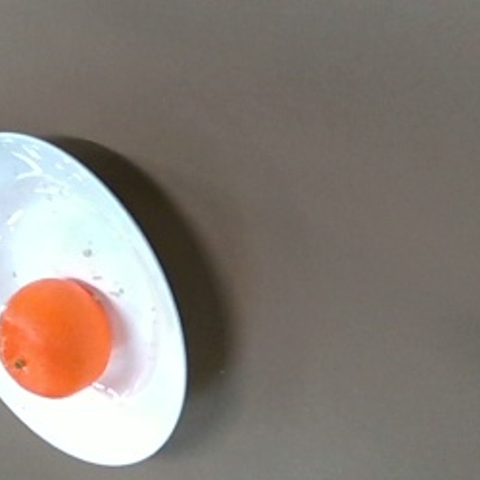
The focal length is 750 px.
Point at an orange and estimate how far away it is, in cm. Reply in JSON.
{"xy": [54, 338], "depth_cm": 43.4}
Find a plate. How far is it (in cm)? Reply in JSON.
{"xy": [4, 204], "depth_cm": 48.5}
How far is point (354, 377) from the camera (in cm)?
36.5
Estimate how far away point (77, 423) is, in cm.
49.5
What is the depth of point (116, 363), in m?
0.470
